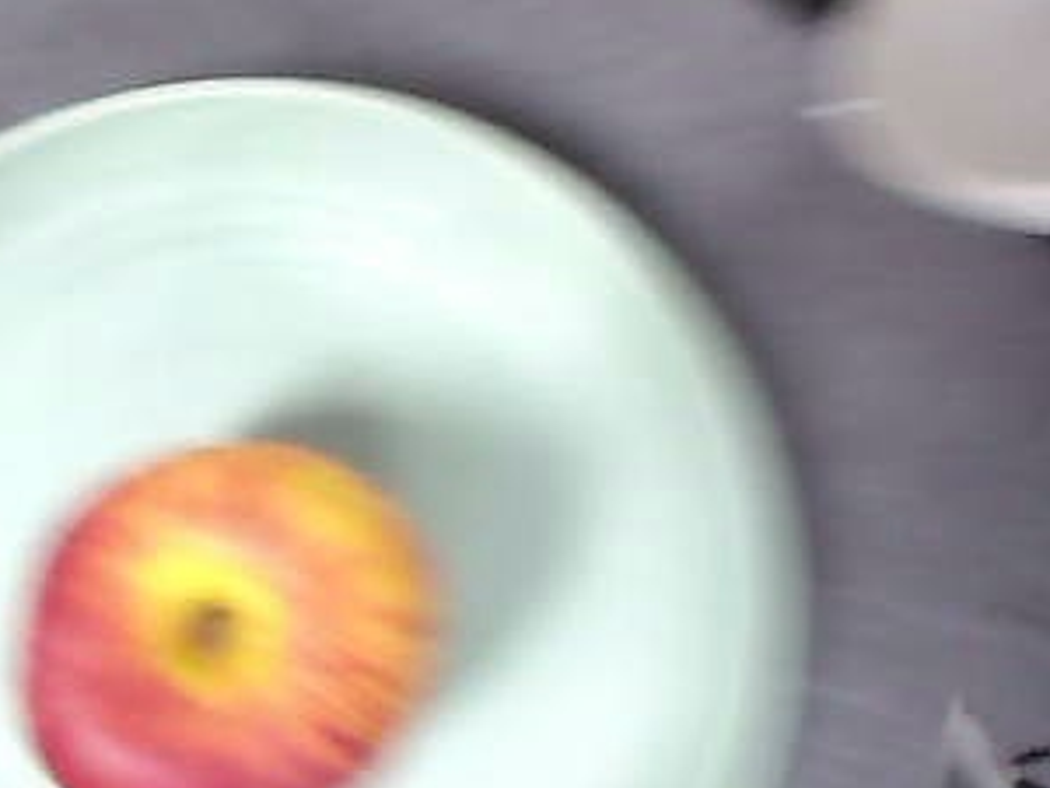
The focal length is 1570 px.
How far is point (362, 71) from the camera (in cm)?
30.9
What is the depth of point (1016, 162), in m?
0.22
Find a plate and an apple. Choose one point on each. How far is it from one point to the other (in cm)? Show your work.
Plate: pixel (159, 271), depth ≈ 30.1 cm
Apple: pixel (229, 649), depth ≈ 24.5 cm
Gap in the image plane ≈ 6.9 cm
Depth gap = 30.1 - 24.5 = 5.6 cm
Straight-line distance = √(gap in the image plane² + depth gap²) = √(6.9² + 5.6²) = 8.9 cm
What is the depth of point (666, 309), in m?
0.29
